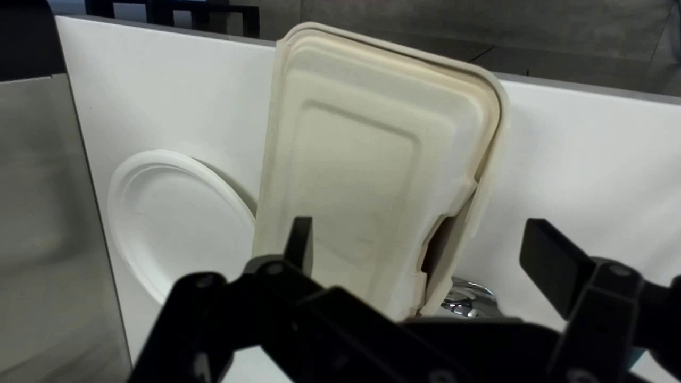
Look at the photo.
**Camera-to-beige clamshell food container at pixel (x=361, y=170) range? I need it in centimeters.**
23.8

**Camera-to-white counter at pixel (x=585, y=160) range? I need it in centimeters.**
25.2

**Camera-to-spot at pixel (x=329, y=156) range? I need it in centimeters.**
24.3

**Camera-to-metal panel at pixel (x=42, y=223) range? I need it in centimeters.**
45.3

